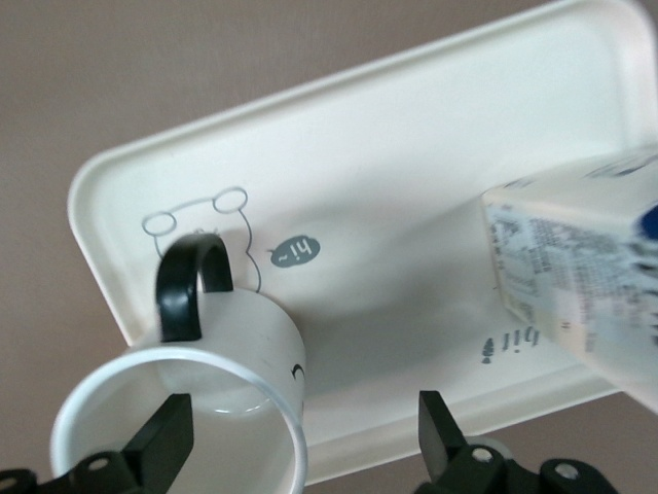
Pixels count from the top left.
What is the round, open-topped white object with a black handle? A cup or mug
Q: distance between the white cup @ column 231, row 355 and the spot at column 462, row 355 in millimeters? 151 millimetres
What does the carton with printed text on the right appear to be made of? Coated paper or cardboard
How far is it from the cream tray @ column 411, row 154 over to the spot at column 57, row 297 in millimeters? 211 millimetres
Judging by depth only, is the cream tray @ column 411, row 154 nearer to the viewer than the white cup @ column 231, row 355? nope
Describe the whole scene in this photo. A pale rectangular tray with rounded corners and a simple cartoon drawing lies on a brownish surface. A white cup with a black handle is at the lower left, and a blurry white carton with printed text is at the right. Two black gripper fingers reach in from the bottom edge, one of them in front of the cup.
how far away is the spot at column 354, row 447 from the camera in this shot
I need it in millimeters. 249 millimetres
